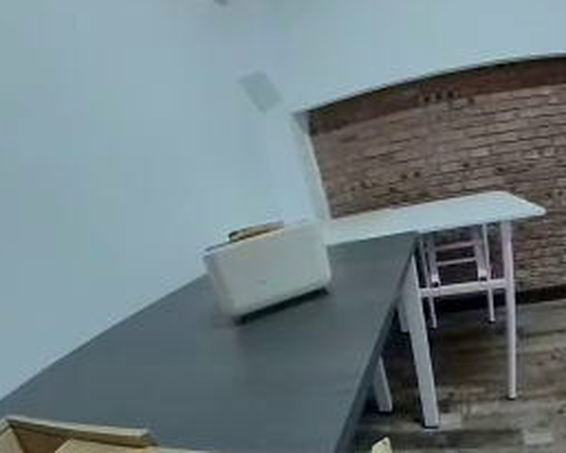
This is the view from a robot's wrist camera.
Along the optical axis, what's the offset from the spot at [487, 221] to the spot at [269, 71]?
a: 111.6 cm
b: 79.3 cm
Answer: a
How far from the camera would you say the spot at [461, 111] is?
a: 257.7 cm
b: 76.0 cm
c: 114.1 cm
d: 171.5 cm
Answer: d
Let me know whether the spot at [159, 414] is farther from the camera than 20 cm.
a: No
b: Yes
Answer: b
Say how far the spot at [461, 111] is from the spot at [159, 414].
a: 134.0 cm
b: 290.9 cm
c: 197.4 cm
d: 428.6 cm
Answer: c
Estimate the distance from the camera to the spot at [399, 269].
a: 145.3 cm
b: 61.2 cm
c: 94.3 cm
d: 39.7 cm
Answer: b
Camera distance of the spot at [230, 324]?
a: 136.9 cm
b: 89.7 cm
c: 58.8 cm
Answer: c
